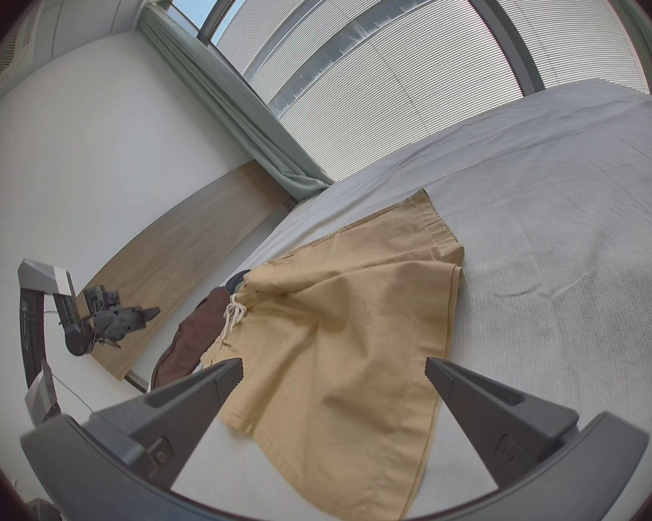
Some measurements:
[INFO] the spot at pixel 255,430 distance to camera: 17 cm
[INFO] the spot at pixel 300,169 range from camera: 121 cm
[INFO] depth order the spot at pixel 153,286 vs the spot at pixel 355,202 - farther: the spot at pixel 153,286
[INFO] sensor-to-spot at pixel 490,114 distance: 49 cm
